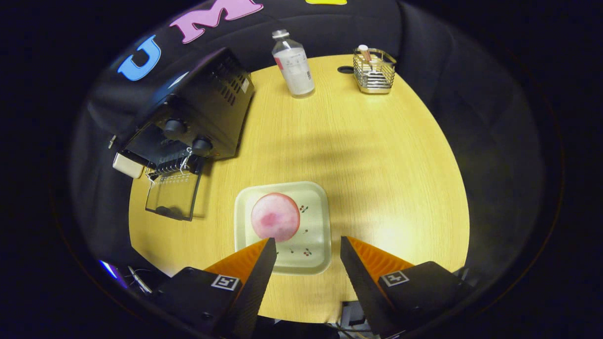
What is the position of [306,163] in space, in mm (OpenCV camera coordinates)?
(8, -11, 260)

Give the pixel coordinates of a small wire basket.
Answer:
[374, 71]

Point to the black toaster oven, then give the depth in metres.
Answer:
[201,105], 0.189 metres

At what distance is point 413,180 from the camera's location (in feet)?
0.67

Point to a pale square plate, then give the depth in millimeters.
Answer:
[312,228], 218 millimeters

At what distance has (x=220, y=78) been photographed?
0.22 m

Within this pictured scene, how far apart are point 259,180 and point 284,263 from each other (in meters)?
0.16

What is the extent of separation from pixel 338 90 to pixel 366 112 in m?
0.09

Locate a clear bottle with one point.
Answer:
[294, 63]

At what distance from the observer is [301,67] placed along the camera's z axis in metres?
0.25

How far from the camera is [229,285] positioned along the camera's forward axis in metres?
0.06

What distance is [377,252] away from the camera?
0.10m

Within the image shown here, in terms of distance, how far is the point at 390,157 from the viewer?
228mm

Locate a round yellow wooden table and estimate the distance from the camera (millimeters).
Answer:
(379,179), 221 millimeters

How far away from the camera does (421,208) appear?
0.19 m

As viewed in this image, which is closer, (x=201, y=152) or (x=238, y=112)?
(x=201, y=152)

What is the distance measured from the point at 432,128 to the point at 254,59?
0.64m

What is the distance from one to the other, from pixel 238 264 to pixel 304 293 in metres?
0.18

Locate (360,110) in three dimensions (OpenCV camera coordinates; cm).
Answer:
(11.1, -13.0, 27.5)

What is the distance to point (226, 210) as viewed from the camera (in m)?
0.27

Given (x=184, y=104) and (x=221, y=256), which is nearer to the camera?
(x=184, y=104)

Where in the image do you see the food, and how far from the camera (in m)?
[275,216], 0.235 m

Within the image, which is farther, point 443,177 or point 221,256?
point 221,256
